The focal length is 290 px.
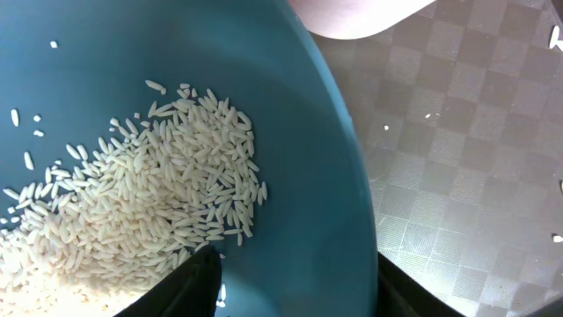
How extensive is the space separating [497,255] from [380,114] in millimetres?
73

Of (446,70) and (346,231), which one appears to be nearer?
(346,231)

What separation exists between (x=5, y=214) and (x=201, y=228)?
72mm

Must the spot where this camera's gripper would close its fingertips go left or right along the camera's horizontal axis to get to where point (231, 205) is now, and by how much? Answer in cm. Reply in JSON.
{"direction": "left", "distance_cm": 1.7}

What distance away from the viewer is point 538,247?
0.112 metres

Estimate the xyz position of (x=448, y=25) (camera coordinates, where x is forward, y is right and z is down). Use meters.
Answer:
(0.104, 0.061, -0.049)

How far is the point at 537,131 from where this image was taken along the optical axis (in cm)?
10.7

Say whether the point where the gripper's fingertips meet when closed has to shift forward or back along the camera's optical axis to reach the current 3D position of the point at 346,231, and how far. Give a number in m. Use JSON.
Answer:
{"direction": "back", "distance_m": 0.017}

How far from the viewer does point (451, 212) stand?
0.111 meters

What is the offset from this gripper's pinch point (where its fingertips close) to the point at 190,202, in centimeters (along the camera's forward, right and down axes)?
(0.5, -3.2, -1.9)

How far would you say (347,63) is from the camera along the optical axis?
4.19 inches

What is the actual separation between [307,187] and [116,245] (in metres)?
0.070

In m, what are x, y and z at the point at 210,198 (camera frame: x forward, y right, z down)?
(0.100, -0.025, 0.014)

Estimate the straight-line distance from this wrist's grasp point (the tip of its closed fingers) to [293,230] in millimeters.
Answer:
12

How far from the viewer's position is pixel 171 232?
10.0 cm

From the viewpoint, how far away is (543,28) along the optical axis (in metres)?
0.103

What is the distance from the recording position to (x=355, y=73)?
107 millimetres

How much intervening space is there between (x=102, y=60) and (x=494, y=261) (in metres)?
0.165

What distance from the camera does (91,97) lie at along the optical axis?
0.328ft

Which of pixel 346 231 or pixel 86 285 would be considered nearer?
pixel 346 231

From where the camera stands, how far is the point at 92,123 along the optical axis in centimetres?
10.1

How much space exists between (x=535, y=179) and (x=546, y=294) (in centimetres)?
4.7

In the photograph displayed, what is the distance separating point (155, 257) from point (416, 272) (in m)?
0.101

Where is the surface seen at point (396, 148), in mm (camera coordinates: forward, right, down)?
(109, 43, -4)
